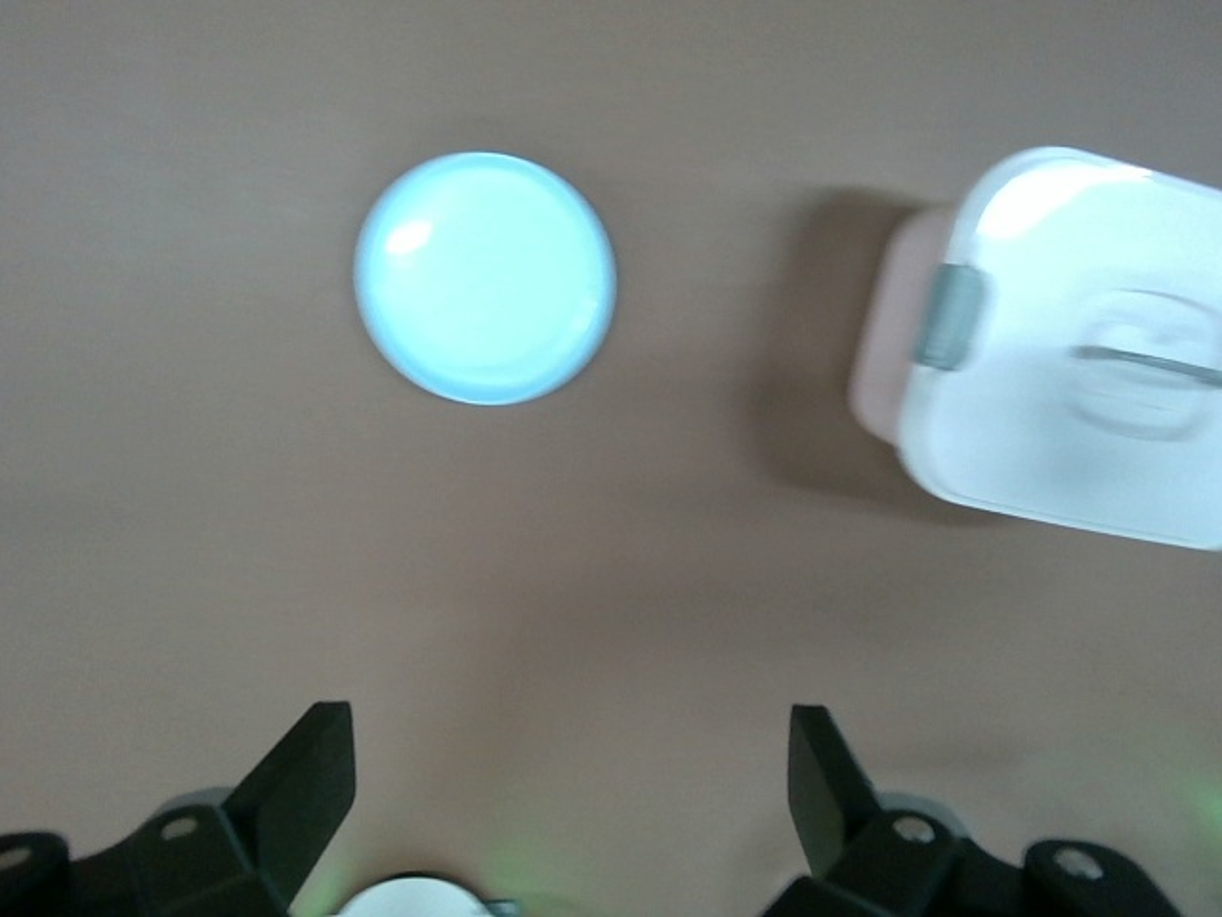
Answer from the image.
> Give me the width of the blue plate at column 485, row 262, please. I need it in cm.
roughly 19.4 cm
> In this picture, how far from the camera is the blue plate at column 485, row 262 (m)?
It's 0.567 m away.
